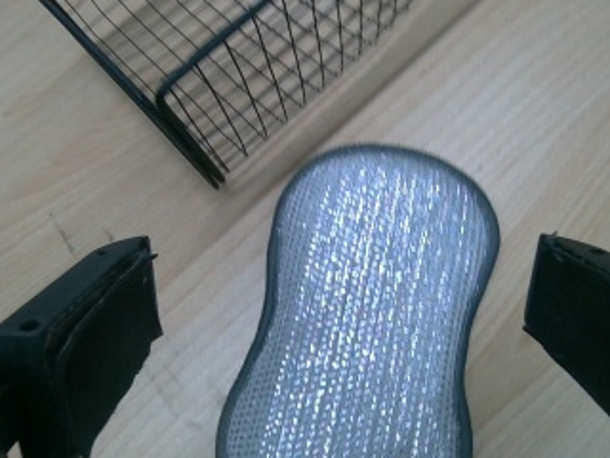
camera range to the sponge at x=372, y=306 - 0.175 m
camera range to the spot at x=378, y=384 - 0.164 m
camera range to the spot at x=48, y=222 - 0.224 m
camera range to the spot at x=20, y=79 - 0.258 m
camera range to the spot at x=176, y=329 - 0.197 m
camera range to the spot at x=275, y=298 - 0.182 m
